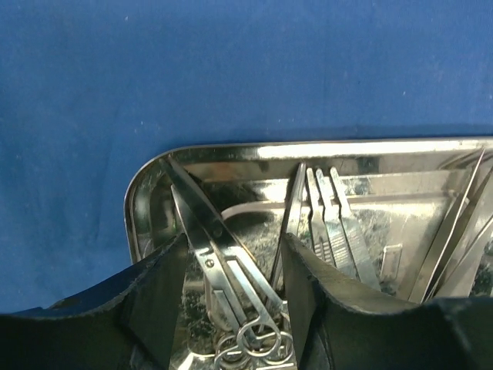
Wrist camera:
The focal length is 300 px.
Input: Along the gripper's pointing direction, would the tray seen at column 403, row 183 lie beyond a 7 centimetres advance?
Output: No
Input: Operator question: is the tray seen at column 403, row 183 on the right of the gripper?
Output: Yes
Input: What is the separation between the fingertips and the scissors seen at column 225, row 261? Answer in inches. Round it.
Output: Around 1 inch
